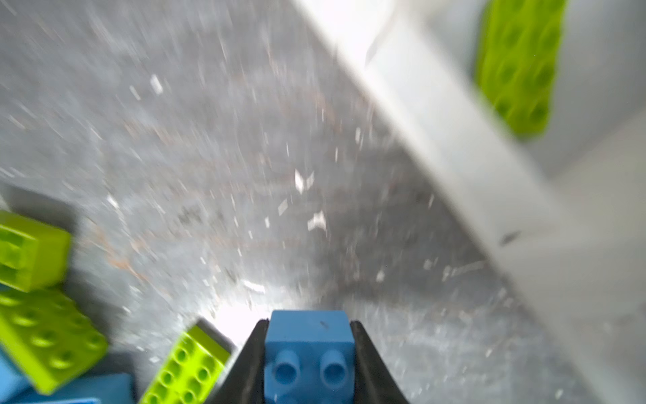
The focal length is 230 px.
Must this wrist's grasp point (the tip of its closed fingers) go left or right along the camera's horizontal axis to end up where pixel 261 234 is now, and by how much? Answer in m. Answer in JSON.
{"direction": "left", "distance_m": 0.029}

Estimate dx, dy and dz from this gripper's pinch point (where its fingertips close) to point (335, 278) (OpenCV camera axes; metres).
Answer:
(0.016, -0.008, 0.038)

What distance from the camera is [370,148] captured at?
129mm

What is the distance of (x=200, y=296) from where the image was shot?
0.470 ft

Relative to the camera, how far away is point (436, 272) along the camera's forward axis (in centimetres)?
12.5

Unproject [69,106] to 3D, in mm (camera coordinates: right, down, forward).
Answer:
(-166, -62, 155)

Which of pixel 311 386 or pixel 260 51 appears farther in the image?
pixel 260 51

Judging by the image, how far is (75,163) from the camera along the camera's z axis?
6.09 inches

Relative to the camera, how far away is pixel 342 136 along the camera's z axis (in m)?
0.131

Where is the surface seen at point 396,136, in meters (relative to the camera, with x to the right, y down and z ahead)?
(0.048, -0.035, 0.127)

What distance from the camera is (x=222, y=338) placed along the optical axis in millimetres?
141

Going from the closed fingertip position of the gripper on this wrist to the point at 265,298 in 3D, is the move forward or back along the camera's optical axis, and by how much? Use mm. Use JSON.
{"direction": "forward", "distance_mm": 43}

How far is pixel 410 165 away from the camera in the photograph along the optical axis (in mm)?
126

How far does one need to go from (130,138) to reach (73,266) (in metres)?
0.093

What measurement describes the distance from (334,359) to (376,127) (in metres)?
0.108

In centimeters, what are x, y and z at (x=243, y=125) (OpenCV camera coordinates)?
(-4.1, -4.4, 13.9)

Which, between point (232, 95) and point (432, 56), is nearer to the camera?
point (432, 56)

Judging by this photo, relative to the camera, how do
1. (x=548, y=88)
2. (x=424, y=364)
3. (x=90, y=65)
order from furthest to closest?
1. (x=90, y=65)
2. (x=424, y=364)
3. (x=548, y=88)

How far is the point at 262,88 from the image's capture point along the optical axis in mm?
137

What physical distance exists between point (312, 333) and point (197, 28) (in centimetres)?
17.4

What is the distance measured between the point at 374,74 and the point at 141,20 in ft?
0.522

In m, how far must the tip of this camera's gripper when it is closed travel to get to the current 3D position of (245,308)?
0.061

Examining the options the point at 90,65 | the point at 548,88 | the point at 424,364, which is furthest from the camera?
the point at 90,65

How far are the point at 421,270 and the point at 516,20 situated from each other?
12.4 centimetres

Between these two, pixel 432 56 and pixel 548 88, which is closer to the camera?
pixel 432 56

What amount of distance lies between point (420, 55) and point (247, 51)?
4.04 inches

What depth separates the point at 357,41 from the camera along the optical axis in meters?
0.093
